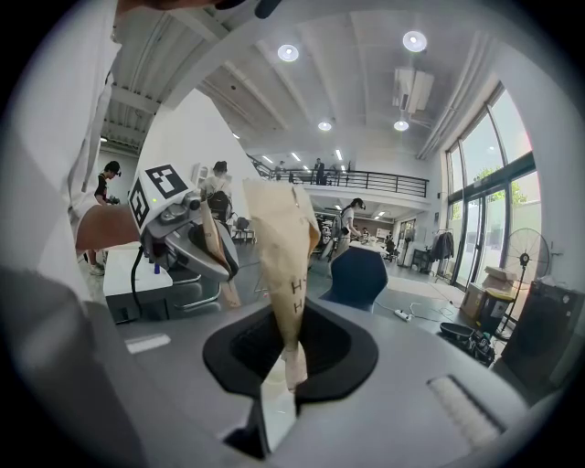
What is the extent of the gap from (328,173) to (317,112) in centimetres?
278.8

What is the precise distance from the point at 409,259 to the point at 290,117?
802.1 cm

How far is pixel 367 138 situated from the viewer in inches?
196.93

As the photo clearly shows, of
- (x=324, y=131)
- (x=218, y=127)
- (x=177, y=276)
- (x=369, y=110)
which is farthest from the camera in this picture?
(x=324, y=131)

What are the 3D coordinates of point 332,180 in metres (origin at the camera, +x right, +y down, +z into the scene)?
(1.648, -2.336, 6.155)

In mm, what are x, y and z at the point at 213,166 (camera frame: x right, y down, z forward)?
(-2058, -1556, 2897)

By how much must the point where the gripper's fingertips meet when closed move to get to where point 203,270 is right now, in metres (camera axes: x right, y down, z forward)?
(-0.121, 0.001, 0.055)

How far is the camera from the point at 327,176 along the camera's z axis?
20.482ft

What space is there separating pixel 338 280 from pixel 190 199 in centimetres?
112.1

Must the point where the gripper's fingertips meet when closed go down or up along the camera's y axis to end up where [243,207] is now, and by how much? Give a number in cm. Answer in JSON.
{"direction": "up", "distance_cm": 77.5}

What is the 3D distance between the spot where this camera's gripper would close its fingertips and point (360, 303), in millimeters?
1089

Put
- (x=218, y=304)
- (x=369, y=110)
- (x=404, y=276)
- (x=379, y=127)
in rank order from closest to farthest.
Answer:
(x=218, y=304)
(x=404, y=276)
(x=369, y=110)
(x=379, y=127)

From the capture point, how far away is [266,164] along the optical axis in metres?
7.363

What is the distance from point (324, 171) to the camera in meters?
6.277

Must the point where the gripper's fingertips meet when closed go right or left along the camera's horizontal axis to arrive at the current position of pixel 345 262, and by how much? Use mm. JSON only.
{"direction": "right", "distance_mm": 397}

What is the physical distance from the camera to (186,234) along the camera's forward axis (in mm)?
168

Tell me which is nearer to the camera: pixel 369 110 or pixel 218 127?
pixel 218 127

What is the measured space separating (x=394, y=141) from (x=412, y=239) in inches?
169.73

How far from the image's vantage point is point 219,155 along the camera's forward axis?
2976 mm

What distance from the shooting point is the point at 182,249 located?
151 millimetres

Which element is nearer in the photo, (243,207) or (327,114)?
(243,207)

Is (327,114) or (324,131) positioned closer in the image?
(327,114)

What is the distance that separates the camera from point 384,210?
6259 mm

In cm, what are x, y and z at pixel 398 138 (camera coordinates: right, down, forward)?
(432.7, -393.9, 445.3)

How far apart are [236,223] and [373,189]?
5312 mm

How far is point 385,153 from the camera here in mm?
4899

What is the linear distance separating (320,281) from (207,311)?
1.768 m
